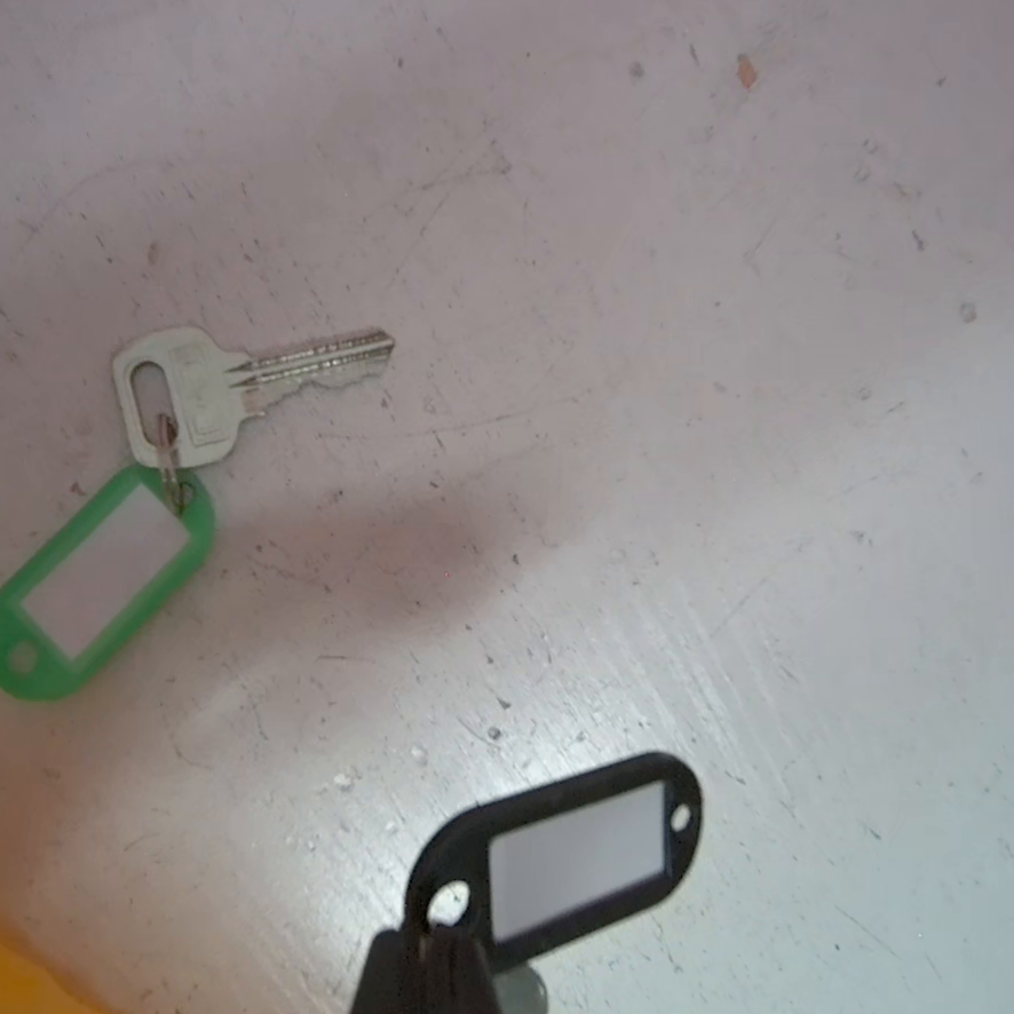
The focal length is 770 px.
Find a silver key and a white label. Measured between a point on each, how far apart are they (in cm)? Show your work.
Silver key: at (224, 386), depth ≈ 14.4 cm
White label: at (141, 538), depth ≈ 14.0 cm
Gap in the image plane ≈ 3.0 cm
Depth gap = 14.4 − 14.0 = 0.4 cm
Distance = √(gap in the image plane² + depth gap²) = √(3.0² + 0.4²) = 3.0 cm
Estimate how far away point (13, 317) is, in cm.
13.7
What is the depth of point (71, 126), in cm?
13.7
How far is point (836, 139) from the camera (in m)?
0.172
